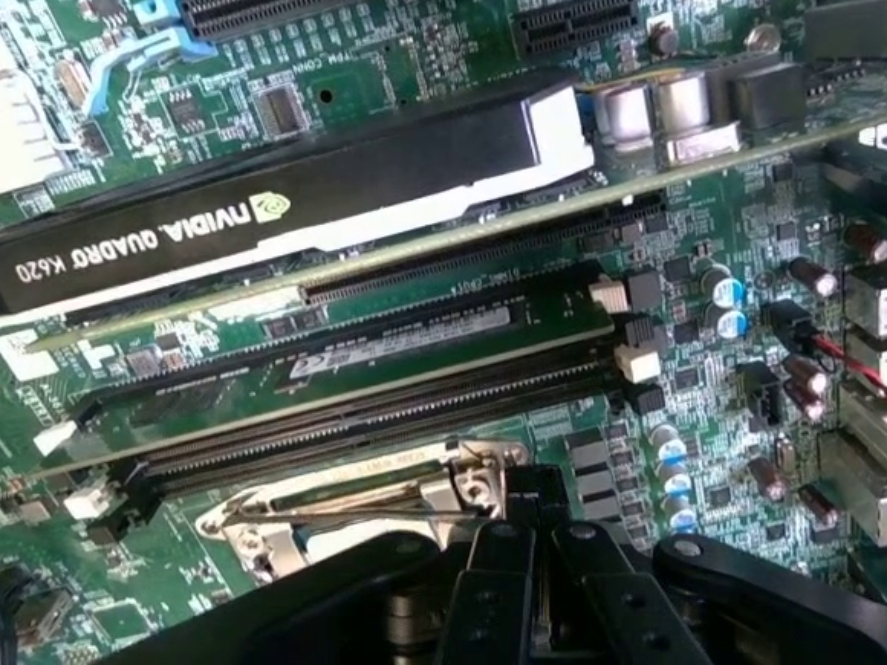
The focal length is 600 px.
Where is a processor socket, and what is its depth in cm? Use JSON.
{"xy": [366, 489], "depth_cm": 17.7}
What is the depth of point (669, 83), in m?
0.081
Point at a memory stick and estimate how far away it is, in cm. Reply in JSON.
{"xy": [381, 346], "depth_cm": 14.3}
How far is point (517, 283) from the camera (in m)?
0.154
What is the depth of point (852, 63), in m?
0.107
